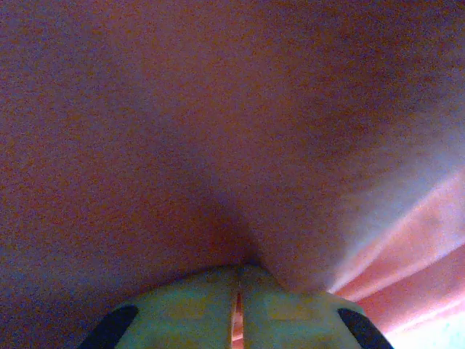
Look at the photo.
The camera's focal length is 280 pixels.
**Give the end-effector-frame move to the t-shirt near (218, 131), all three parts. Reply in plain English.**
Roughly 4 millimeters left, 52 millimeters up and 6 millimeters back.

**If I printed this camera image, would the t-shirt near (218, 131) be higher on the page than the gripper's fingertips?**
Yes.

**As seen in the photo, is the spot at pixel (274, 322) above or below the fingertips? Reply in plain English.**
In the photo, the spot at pixel (274, 322) is below the fingertips.

